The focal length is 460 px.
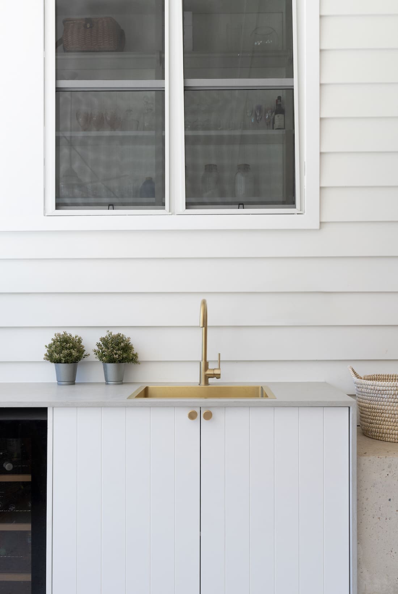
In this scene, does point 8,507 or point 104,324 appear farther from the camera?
point 104,324

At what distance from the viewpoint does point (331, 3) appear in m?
1.97

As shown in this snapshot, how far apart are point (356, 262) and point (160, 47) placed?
1.27m

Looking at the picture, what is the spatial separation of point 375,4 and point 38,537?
2474 mm

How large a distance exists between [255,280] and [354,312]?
0.45 metres

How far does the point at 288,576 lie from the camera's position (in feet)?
4.88

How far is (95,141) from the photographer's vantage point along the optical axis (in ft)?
6.60

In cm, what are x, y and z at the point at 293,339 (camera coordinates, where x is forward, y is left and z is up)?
(198, -41, -19)

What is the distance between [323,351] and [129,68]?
1.50m

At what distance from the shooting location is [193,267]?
1.98 metres

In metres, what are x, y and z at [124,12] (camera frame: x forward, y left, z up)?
(2.01, 0.33, 1.25)

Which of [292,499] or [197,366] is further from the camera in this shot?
[197,366]

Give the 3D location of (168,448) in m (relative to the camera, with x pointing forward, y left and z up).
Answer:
(1.51, 0.10, -0.50)

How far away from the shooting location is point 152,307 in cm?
198

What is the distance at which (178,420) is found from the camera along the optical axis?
1.51 m

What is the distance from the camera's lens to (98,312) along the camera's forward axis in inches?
78.0

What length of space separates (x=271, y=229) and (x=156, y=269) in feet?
1.72

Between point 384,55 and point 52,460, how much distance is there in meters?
2.10

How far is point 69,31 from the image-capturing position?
2010mm

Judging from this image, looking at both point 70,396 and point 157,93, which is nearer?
point 70,396

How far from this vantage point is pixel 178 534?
1495 mm
